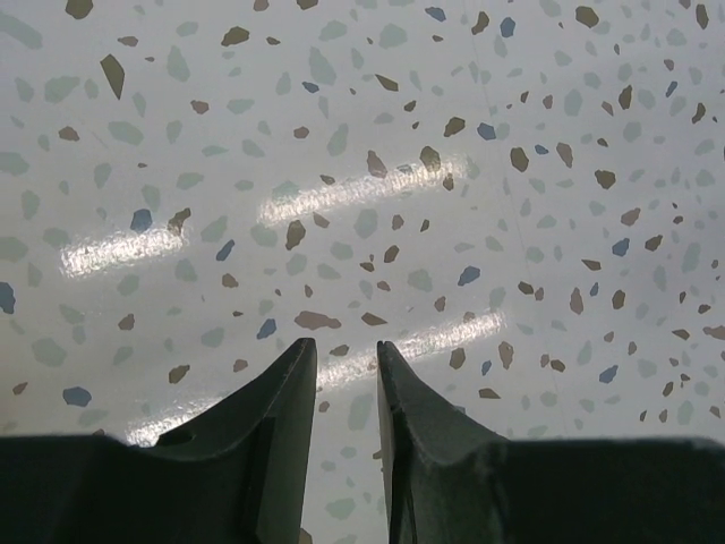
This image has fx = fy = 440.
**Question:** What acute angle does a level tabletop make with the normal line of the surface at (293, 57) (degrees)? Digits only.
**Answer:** 90

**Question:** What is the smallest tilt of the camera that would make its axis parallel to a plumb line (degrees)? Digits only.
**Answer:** 12

